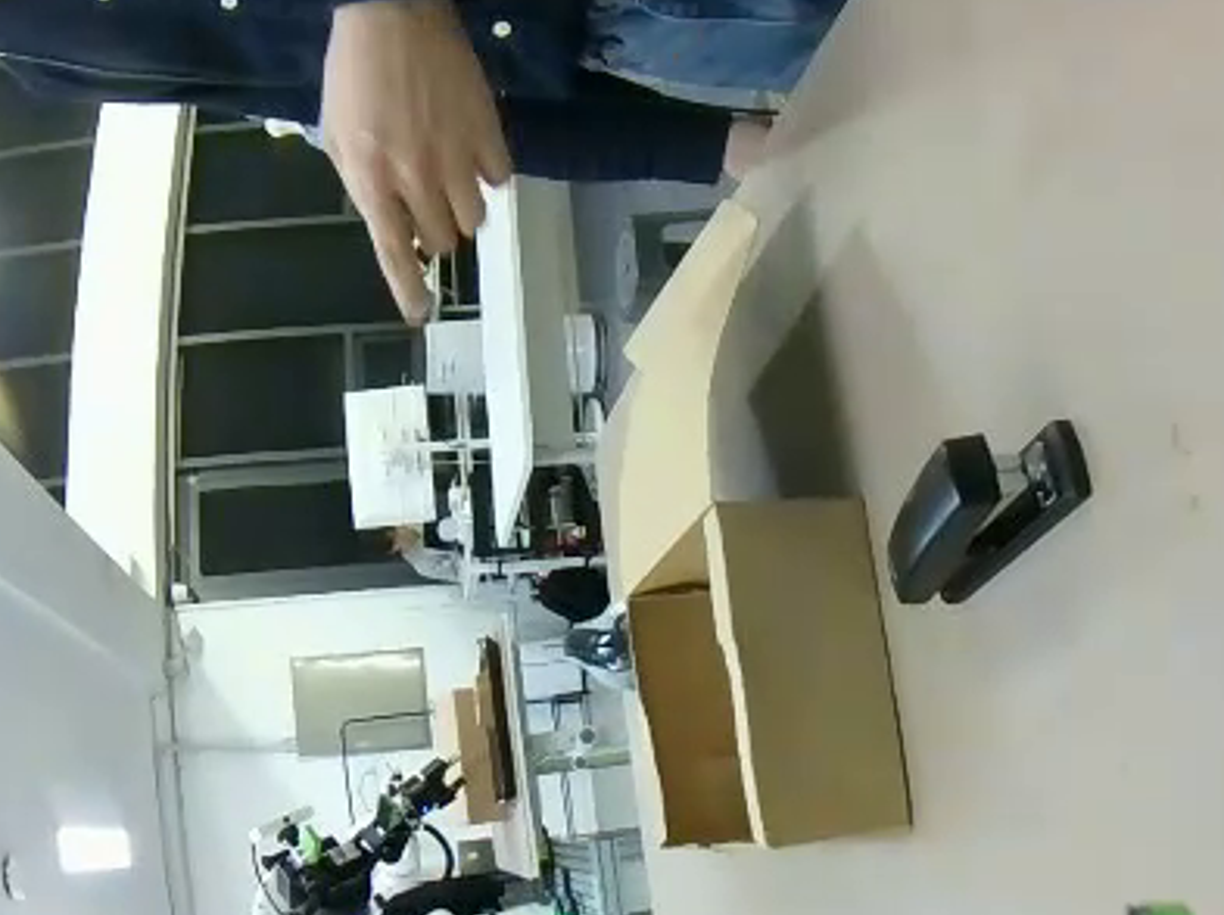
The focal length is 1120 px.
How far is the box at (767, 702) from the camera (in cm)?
57.3
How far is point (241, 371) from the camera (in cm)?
614.5
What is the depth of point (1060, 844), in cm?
45.1
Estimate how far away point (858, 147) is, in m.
0.562
